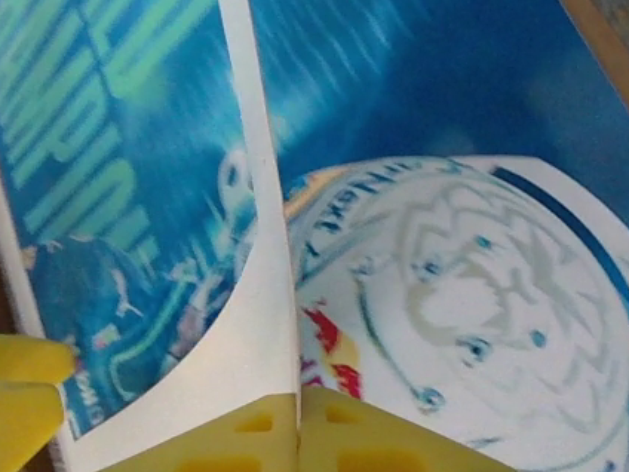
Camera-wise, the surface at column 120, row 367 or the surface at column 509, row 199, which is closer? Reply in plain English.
The surface at column 509, row 199, it seems.
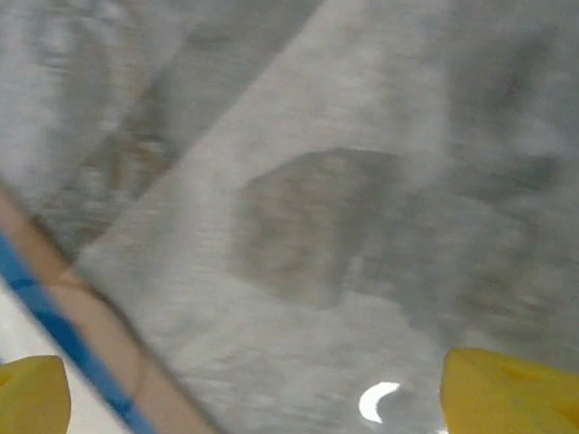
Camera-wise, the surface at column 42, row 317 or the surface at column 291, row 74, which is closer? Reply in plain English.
The surface at column 291, row 74, it seems.
